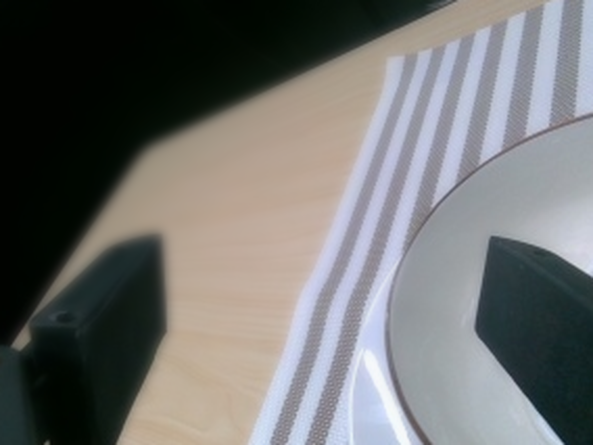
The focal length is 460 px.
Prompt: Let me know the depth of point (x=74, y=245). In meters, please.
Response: about 1.242 meters

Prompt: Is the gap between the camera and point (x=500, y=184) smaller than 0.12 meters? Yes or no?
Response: no

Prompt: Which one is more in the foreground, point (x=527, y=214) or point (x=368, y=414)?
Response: point (x=527, y=214)

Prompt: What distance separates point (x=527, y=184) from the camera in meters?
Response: about 0.150 meters

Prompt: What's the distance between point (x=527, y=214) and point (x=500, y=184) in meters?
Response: about 0.013 meters

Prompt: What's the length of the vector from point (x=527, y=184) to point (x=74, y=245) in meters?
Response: about 1.299 meters

